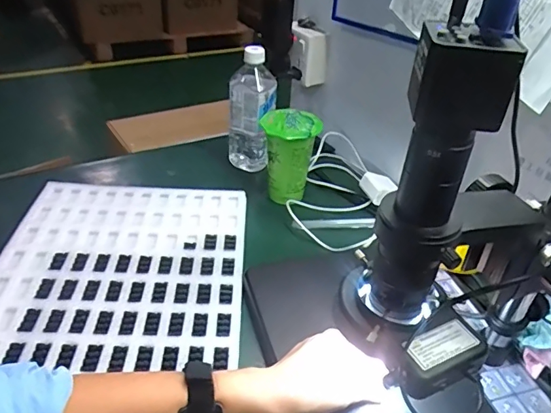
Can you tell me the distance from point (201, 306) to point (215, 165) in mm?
329

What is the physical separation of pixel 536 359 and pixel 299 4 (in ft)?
2.099

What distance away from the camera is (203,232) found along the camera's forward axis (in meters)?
0.653

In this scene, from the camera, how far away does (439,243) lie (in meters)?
0.321

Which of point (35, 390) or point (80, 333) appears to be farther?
point (80, 333)

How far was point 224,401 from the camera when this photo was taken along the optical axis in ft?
1.244

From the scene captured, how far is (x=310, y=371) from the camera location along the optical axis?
426 mm

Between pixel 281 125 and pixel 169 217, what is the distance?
0.204 meters

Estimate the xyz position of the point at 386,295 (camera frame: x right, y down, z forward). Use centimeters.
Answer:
(8.5, 6.8, 36.7)

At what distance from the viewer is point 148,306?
0.543m

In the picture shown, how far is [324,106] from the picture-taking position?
855mm

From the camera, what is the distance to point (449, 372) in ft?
1.144

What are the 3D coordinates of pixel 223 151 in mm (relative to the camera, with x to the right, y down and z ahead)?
(-92, -98, 849)

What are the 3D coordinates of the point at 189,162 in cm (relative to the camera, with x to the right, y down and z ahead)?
(-14.6, -7.5, 81.8)

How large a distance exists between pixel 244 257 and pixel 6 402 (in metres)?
0.336

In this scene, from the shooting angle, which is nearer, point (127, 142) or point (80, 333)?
point (80, 333)

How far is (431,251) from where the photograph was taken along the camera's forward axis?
0.328 m

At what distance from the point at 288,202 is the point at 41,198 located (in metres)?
0.354

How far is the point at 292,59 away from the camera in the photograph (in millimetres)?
825

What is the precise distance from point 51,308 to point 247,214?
28.9cm

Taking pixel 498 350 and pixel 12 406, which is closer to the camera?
pixel 12 406

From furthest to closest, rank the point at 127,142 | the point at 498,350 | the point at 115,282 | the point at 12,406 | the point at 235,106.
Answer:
the point at 127,142, the point at 235,106, the point at 115,282, the point at 498,350, the point at 12,406

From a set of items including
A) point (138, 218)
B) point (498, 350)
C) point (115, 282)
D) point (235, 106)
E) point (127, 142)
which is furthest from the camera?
point (127, 142)
